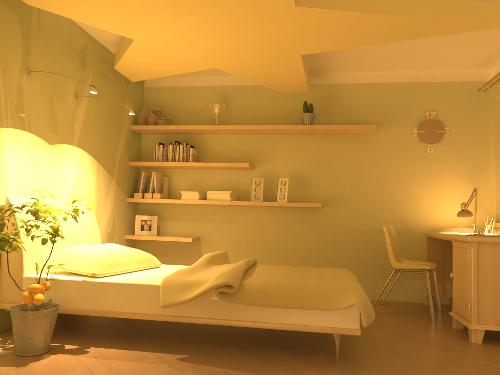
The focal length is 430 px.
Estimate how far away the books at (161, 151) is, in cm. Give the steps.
Edges: (161, 142), (160, 161)
Actual size ~ 21.6 cm
Size in pixels = sqrt((161 - 160)**2 + (161 - 142)**2) = 19 px
Distance from the camera = focal length * actual size / size in pixels = 430 * 21.6 / 19 = 488.8 cm
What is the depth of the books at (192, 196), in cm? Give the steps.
Edges: (181, 195), (206, 197)
Actual size ~ 26.7 cm
Size in pixels = sqrt((206 - 181)**2 + (197 - 195)**2) = 25 px
Distance from the camera = focal length * actual size / size in pixels = 430 * 26.7 / 25 = 459.2 cm
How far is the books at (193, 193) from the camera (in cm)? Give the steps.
Edges: (180, 192), (202, 193)
Actual size ~ 24.3 cm
Size in pixels = sqrt((202 - 180)**2 + (193 - 192)**2) = 22 px
Distance from the camera = focal length * actual size / size in pixels = 430 * 24.3 / 22 = 475.0 cm
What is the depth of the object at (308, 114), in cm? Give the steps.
Edges: (305, 100), (304, 124)
Actual size ~ 25.4 cm
Size in pixels = sqrt((305 - 304)**2 + (124 - 100)**2) = 24 px
Distance from the camera = focal length * actual size / size in pixels = 430 * 25.4 / 24 = 455.1 cm
